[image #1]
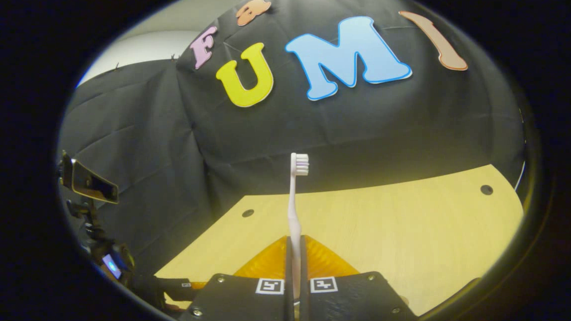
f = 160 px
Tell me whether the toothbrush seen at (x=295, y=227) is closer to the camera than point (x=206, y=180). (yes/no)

Yes.

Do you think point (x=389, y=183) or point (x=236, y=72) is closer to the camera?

point (x=389, y=183)

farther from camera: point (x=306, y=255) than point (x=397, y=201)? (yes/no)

No.

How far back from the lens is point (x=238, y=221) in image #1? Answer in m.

0.539

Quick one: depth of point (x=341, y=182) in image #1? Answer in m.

0.588

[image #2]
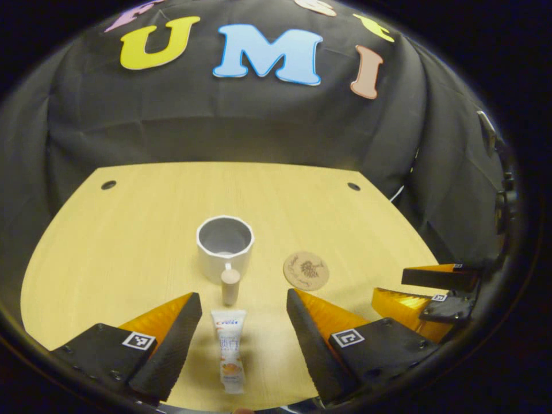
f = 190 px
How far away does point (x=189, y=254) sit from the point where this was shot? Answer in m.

0.278

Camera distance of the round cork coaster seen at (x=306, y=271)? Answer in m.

0.311

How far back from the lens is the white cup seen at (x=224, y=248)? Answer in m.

0.295

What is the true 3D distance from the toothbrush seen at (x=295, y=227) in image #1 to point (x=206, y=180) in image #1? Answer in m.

0.948

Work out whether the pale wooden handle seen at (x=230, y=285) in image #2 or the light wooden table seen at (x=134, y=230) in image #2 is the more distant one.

light wooden table

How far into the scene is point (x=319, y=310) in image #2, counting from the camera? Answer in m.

0.102

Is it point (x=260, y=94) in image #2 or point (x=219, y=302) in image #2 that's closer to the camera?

point (x=219, y=302) in image #2

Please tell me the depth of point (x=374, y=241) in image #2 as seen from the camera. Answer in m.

0.416

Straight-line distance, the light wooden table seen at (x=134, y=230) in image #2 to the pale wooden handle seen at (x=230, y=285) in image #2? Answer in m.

0.261

